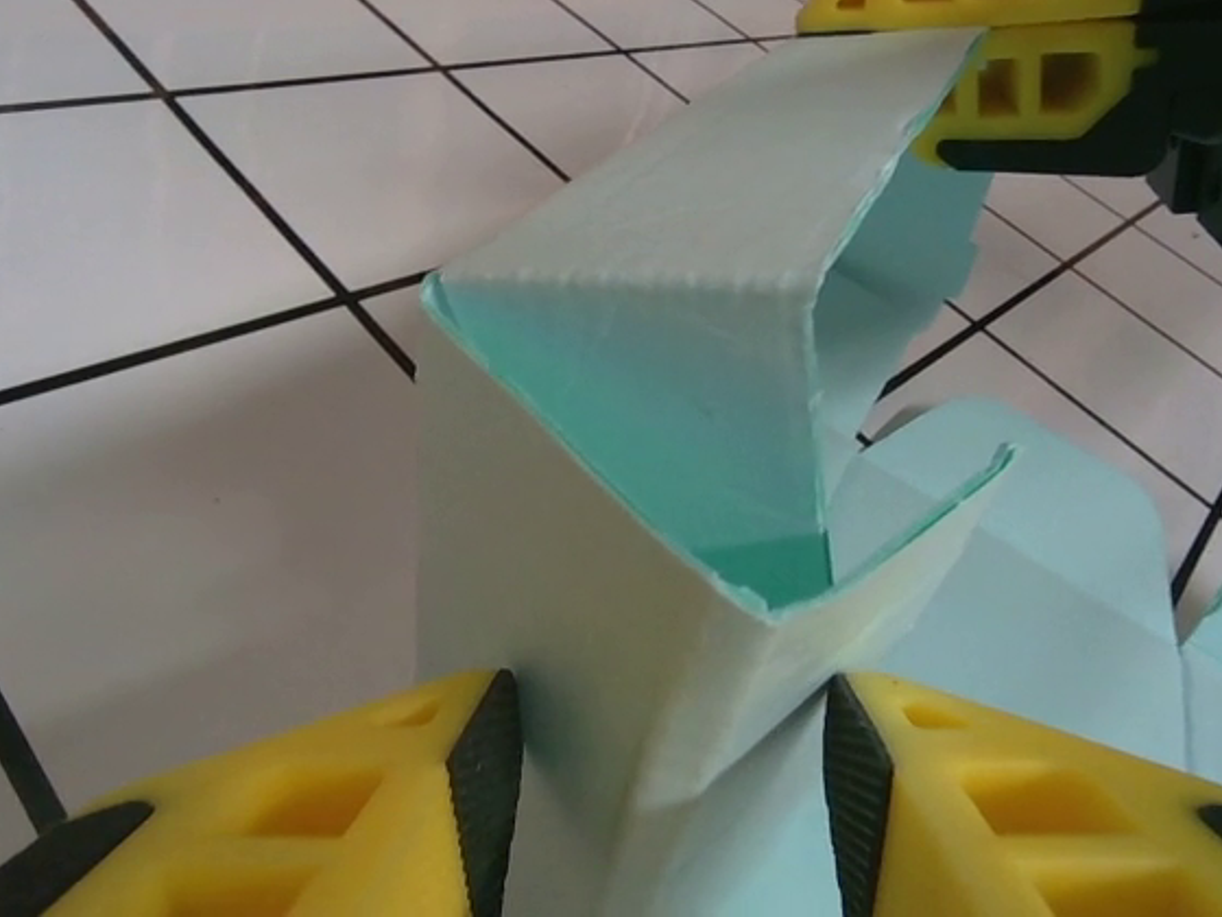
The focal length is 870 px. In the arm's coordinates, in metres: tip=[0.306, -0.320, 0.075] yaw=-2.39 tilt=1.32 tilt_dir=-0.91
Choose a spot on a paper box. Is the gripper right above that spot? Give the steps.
Paper box: pixel (642, 372)
Where the gripper would land: (672, 712)
Offset right in the image ≈ -0.017 m
Offset up in the image ≈ 0.010 m
Image right, in the arm's axes = (cos(yaw), sin(yaw)) = (cos(-2.39), sin(-2.39)) = (-0.731, -0.683)
Image up, in the arm's axes = (-sin(yaw), cos(yaw)) = (0.683, -0.731)
Move = offset right · image right + offset up · image up = -0.017 · (-0.731, -0.683) + 0.010 · (0.683, -0.731) = (0.019, 0.004) m
Goal = tip + move = (0.306, -0.320) + (0.019, 0.004) = (0.325, -0.316) m
Length of the move = √(0.019² + 0.004²) = 0.019 m
Lined up (within 0.02 m)? 0.019 < 0.02, so yes
